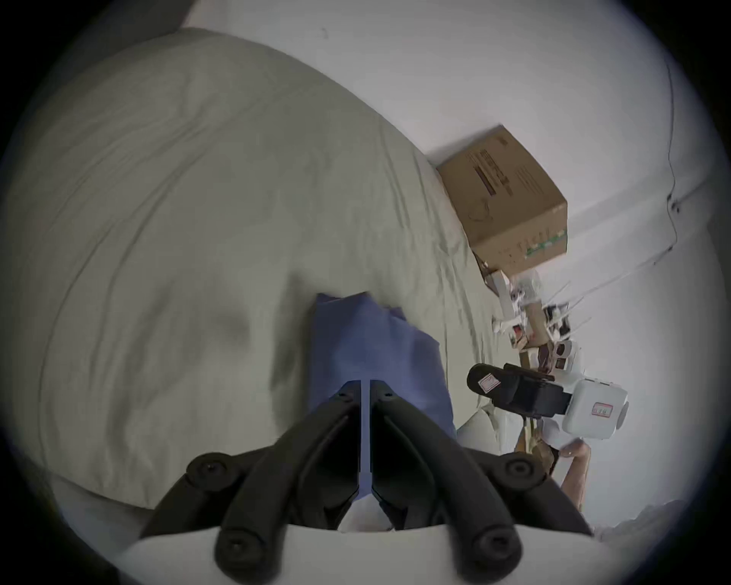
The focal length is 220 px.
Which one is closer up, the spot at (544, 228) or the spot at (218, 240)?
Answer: spot at (218, 240)
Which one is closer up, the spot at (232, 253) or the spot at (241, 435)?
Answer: spot at (241, 435)
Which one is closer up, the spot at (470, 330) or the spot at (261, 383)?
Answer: spot at (261, 383)
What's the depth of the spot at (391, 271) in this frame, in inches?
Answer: 13.6
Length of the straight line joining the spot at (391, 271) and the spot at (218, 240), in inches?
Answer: 9.9
